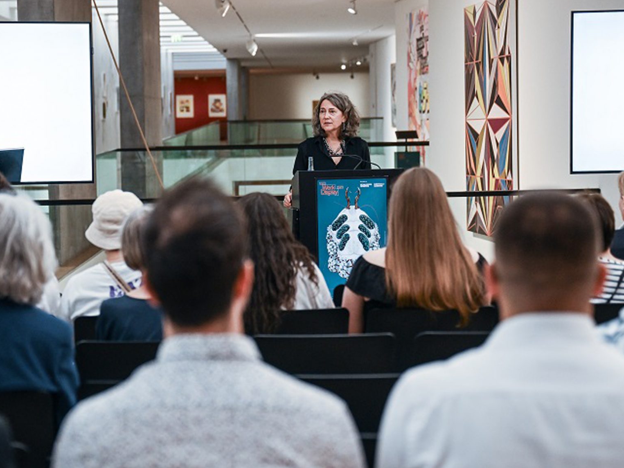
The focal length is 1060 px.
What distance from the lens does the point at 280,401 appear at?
1317mm

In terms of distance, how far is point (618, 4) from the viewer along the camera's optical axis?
743cm

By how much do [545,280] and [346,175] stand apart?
3.72 meters

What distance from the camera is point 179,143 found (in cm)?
1980

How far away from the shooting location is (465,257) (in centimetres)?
336

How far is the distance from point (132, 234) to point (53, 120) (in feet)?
11.0

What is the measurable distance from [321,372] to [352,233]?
8.51ft

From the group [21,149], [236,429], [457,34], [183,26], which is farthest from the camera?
[183,26]

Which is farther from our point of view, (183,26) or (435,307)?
(183,26)

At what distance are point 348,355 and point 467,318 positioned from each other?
26.8 inches

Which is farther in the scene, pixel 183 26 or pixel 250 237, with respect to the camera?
pixel 183 26

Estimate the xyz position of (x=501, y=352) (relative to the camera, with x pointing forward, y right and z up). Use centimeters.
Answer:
(146, 26, -16)

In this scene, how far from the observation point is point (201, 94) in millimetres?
42300

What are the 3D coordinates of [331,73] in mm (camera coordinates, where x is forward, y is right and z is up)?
(39579, 709, 5958)

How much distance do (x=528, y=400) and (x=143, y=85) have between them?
1375 cm

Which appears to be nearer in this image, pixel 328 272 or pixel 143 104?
pixel 328 272

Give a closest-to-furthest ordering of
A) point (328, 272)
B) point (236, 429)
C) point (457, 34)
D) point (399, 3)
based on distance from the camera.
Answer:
point (236, 429) → point (328, 272) → point (457, 34) → point (399, 3)

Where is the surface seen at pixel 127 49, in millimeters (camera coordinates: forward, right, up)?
(14527, -2544, 2543)

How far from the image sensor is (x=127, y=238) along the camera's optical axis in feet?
10.4

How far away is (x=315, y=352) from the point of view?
265 centimetres

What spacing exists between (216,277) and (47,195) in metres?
9.10

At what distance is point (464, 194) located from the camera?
6.70 metres

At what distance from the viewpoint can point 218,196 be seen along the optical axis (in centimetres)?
143
